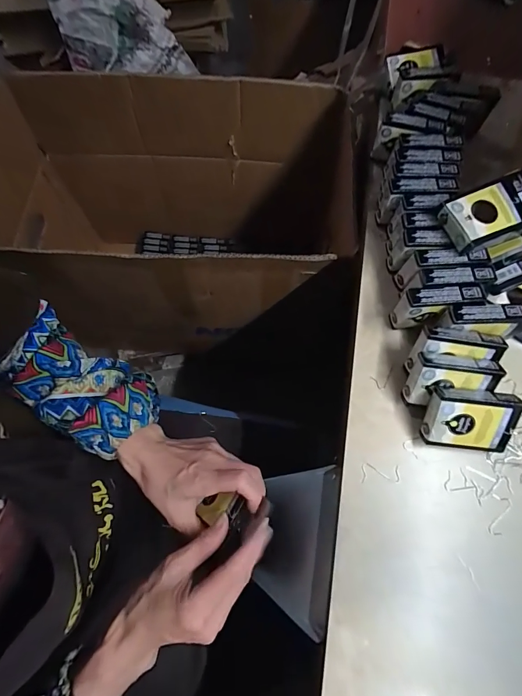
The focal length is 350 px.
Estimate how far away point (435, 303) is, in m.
0.356
